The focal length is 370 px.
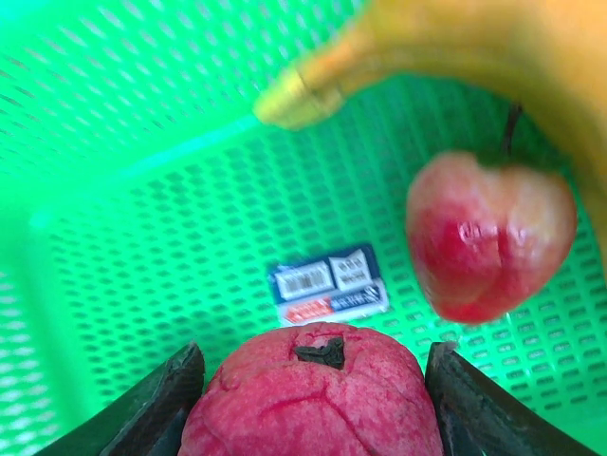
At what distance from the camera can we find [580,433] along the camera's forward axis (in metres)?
0.17

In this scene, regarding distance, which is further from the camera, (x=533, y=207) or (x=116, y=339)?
(x=116, y=339)

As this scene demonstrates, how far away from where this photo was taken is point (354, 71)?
0.15 m

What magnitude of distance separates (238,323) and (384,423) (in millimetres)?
135

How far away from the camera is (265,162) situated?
18.9 centimetres

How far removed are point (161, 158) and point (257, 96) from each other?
0.06m

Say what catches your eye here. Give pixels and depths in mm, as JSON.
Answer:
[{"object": "red fruit", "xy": [313, 403], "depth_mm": 71}]

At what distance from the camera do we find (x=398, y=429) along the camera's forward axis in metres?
0.07

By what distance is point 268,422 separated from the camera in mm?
69

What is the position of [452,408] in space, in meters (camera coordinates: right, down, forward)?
(0.031, 0.038, 0.077)

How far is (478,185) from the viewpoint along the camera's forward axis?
0.13 metres

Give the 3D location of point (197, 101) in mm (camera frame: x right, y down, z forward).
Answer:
(-53, -62, 180)

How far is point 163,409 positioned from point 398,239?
0.442 feet

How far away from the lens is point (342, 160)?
183 millimetres

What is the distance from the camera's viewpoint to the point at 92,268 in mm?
209

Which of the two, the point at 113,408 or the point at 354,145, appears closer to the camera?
the point at 113,408

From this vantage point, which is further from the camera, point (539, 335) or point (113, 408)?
point (539, 335)

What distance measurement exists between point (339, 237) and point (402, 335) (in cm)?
5.8
